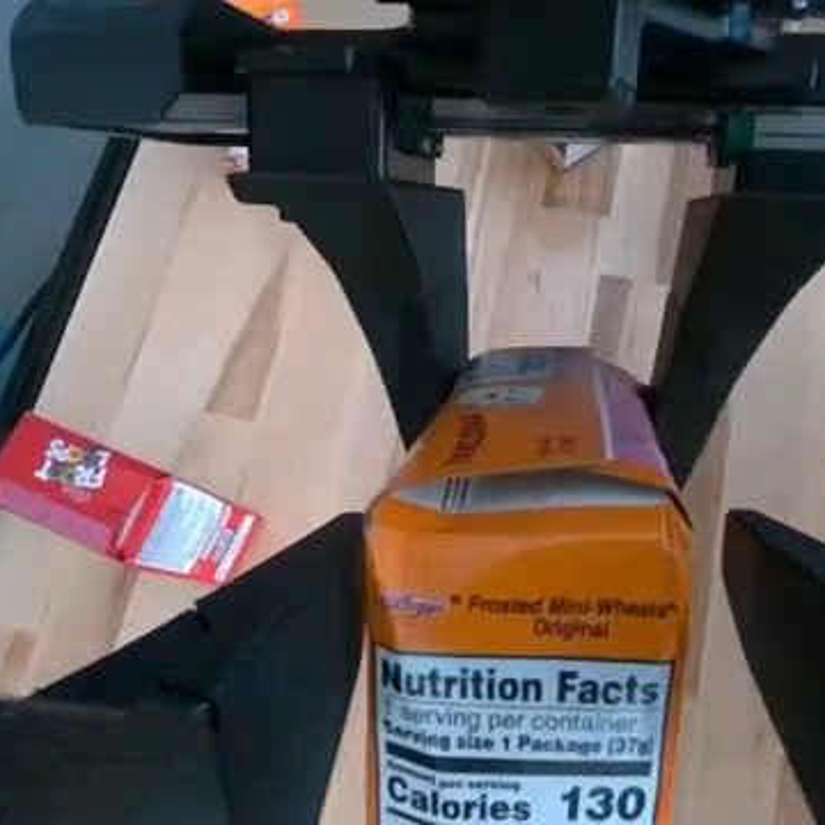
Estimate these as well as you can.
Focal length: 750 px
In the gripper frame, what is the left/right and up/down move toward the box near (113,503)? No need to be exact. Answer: left 6 inches; down 3 inches
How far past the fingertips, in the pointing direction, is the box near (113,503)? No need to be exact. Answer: approx. 7 inches
